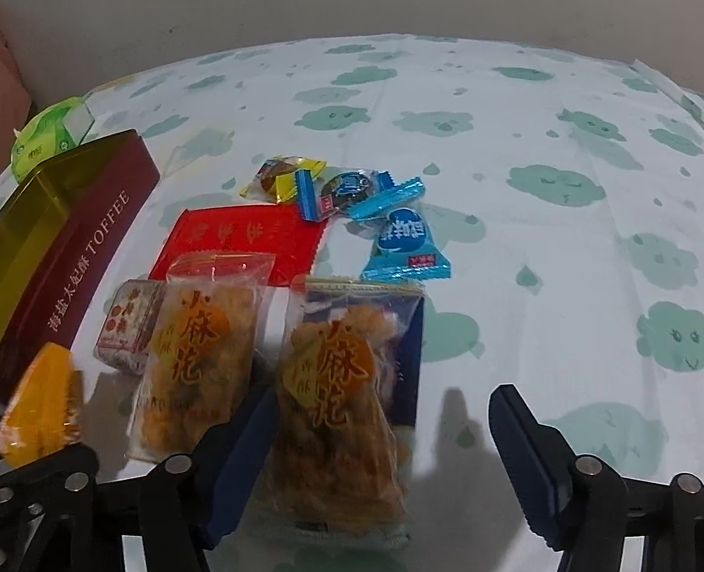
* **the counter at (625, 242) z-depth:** 18.7 cm.
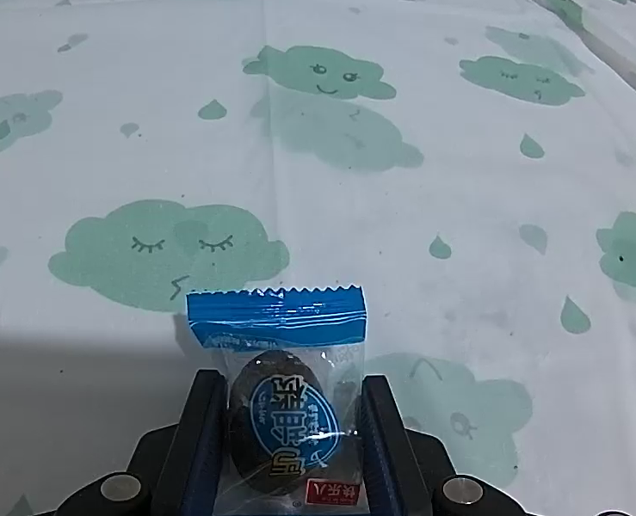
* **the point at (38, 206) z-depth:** 16.2 cm.
